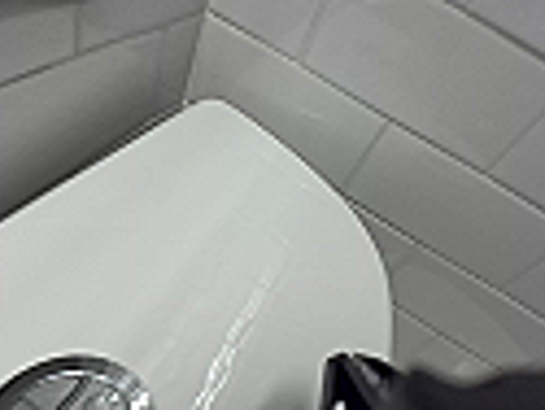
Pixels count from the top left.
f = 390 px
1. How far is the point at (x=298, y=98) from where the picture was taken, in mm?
About 322 millimeters
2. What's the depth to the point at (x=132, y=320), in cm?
About 17.9 centimeters
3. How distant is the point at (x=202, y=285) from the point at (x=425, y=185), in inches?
About 7.9 inches
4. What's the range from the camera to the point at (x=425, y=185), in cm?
About 31.2 centimeters
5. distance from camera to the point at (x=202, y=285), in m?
About 0.204 meters
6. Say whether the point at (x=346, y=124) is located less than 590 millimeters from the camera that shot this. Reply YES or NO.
YES
